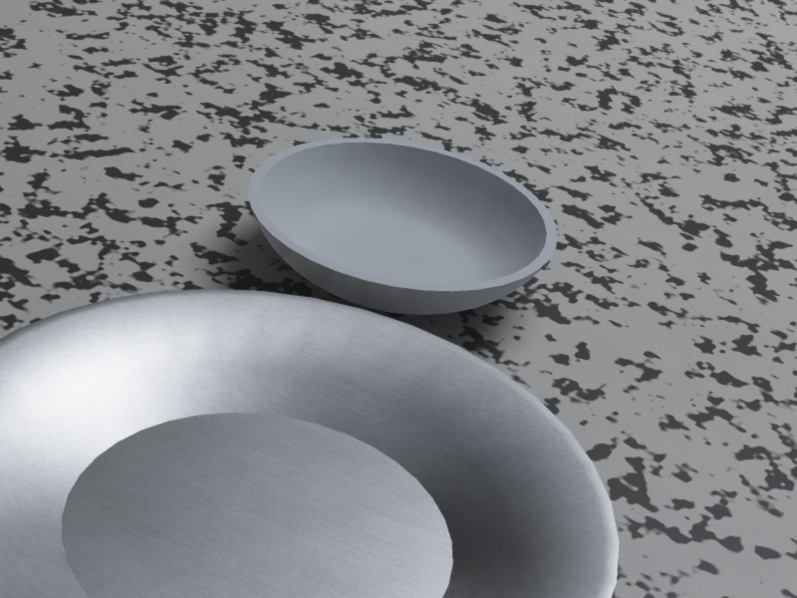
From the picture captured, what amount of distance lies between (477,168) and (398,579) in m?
0.167

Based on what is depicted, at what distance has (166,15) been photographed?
1.835ft

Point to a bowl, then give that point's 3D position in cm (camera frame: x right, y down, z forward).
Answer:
(400, 224), at (0.1, -2.2, 44.1)

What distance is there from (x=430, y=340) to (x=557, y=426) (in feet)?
0.133

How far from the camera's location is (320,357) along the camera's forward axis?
360 mm

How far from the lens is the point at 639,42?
0.618 meters

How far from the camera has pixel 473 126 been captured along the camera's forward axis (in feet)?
1.704

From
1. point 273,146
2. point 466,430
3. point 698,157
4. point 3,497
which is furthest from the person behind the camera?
point 698,157

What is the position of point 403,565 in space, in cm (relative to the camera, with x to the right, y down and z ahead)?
(0.1, 5.6, 31.3)

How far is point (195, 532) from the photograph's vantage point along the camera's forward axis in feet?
1.022

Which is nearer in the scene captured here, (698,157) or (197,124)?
(197,124)

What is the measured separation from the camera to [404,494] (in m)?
0.333

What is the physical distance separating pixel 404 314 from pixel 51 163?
0.120 meters

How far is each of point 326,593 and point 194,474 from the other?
0.145 feet

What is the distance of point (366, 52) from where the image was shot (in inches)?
22.06

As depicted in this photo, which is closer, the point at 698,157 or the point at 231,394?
the point at 231,394

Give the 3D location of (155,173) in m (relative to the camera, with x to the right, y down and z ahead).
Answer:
(-0.073, -0.038, 0.451)

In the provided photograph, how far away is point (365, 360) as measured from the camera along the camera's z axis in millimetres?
360
